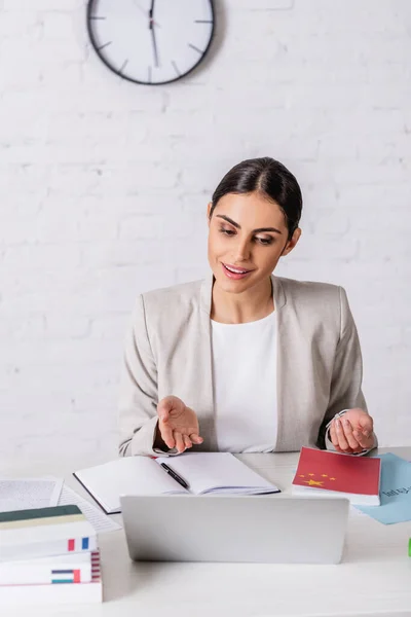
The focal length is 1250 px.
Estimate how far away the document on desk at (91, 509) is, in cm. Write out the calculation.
Opposite edges: (62, 486), (119, 528)
True size across the line of sight ≈ 10.7 cm
Size in the image = sqrt((119 - 62)^2 + (528 - 486)^2) = 71 px
Depth = focal length * true size / size in the image = 1250 * 10.7 / 71 = 188.4 cm
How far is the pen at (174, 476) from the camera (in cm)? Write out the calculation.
Opposite edges: (160, 462), (189, 489)
True size across the line of sight ≈ 6.1 cm
Size in the image = sqrt((189 - 160)^2 + (489 - 462)^2) = 40 px
Depth = focal length * true size / size in the image = 1250 * 6.1 / 40 = 190.6 cm
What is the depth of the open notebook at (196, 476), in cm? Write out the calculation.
Opposite edges: (74, 473), (278, 491)
True size across the line of sight ≈ 32.1 cm
Size in the image = sqrt((278 - 74)^2 + (491 - 473)^2) = 205 px
Depth = focal length * true size / size in the image = 1250 * 32.1 / 205 = 195.7 cm
